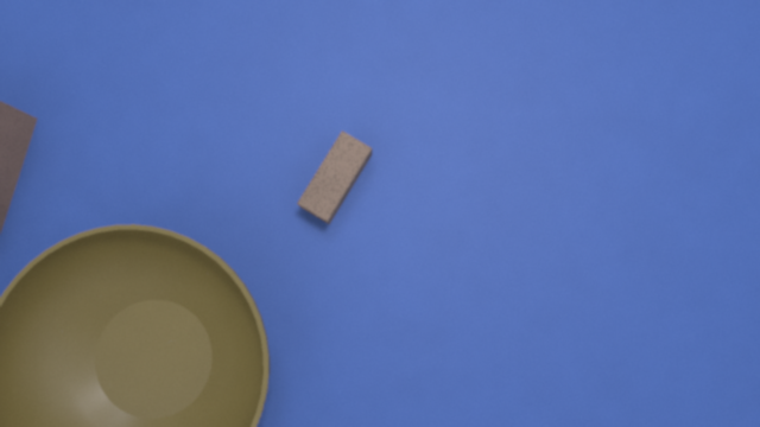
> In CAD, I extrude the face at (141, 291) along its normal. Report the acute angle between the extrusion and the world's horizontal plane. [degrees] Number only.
62
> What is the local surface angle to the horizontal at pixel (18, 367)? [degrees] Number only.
53
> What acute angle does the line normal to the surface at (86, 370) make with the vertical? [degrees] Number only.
28
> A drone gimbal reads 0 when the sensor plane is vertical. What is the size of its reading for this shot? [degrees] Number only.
84
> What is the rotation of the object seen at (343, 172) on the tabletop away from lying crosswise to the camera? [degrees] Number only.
59
